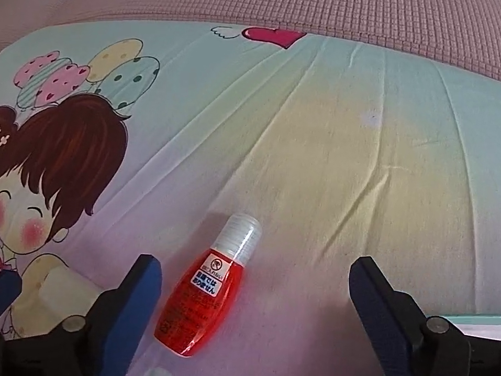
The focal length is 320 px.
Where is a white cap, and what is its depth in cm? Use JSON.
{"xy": [239, 237], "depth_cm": 15.1}
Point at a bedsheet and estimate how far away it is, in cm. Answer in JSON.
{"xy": [105, 142], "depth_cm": 21.2}
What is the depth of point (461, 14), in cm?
24.7
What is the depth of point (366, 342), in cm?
12.7
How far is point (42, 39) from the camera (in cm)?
35.0
